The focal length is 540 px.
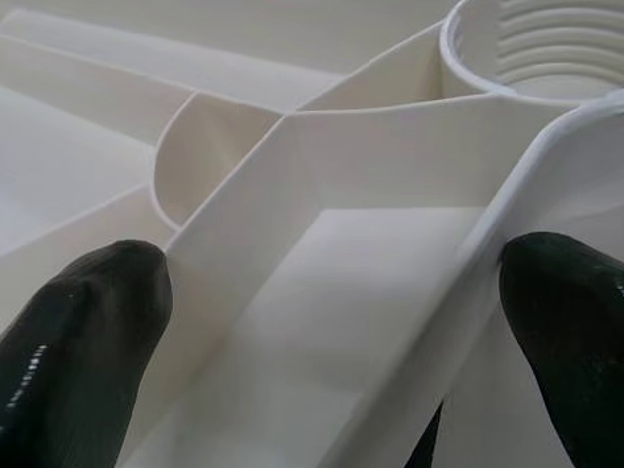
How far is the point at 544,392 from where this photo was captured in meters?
0.08

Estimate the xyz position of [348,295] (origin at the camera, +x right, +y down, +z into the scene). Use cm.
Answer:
(0.8, 1.4, 12.7)

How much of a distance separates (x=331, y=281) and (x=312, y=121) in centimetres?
3.8

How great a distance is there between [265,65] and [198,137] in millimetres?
64

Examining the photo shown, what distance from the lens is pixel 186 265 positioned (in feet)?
0.35

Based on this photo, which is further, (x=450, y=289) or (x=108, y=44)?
(x=108, y=44)

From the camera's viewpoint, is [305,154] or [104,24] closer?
[305,154]

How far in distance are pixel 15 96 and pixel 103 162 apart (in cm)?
7.8

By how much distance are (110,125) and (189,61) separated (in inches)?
1.73

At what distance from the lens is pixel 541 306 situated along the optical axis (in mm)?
78

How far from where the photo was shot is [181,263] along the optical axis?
107 millimetres

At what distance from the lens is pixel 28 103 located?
218 millimetres

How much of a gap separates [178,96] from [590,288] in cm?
11.9

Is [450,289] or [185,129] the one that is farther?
[185,129]

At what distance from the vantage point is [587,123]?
8.6 centimetres

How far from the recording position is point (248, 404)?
0.375 ft

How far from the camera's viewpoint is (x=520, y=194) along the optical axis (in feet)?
0.29

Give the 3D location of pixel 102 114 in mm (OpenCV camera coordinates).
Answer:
(-75, -43, 188)

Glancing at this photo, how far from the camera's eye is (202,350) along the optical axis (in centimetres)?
12.1

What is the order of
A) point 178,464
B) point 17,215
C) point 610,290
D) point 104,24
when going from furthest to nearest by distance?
point 104,24 > point 17,215 > point 178,464 > point 610,290

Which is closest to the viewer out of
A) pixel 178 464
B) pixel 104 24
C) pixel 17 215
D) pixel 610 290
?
pixel 610 290

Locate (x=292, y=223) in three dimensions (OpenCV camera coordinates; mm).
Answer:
(-5, -3, 133)
